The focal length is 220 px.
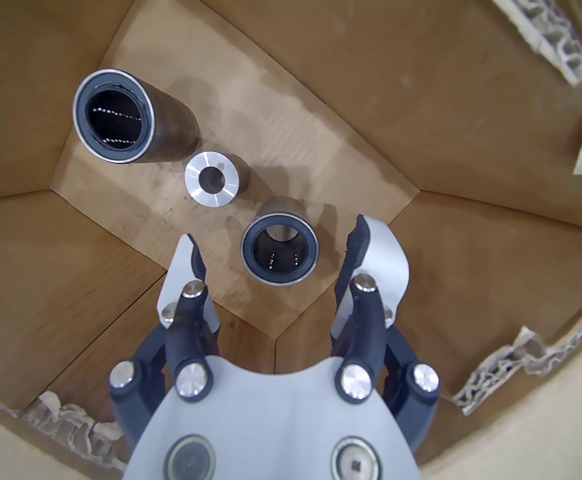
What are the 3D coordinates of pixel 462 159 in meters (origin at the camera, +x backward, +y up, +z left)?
(-0.104, 0.036, -0.092)

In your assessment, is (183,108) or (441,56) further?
(183,108)

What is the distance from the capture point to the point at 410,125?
0.113 metres

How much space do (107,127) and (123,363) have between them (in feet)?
0.467

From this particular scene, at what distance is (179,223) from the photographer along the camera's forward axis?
21.0 cm

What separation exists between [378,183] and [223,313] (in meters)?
0.200

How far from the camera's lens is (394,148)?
0.154m

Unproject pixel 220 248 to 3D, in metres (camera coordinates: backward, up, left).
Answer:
(-0.216, -0.017, 0.062)

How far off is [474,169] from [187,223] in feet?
0.718

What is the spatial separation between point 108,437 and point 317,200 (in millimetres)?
207

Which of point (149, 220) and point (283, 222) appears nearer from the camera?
point (283, 222)

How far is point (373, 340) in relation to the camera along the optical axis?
0.217ft

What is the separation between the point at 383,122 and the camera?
13.3 centimetres

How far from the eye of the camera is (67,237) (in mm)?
178

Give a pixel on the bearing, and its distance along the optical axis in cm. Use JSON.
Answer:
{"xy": [280, 270], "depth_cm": 14.6}

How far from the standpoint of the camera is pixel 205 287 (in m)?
0.086

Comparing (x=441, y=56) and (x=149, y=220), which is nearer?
(x=441, y=56)

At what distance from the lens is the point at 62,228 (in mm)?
180
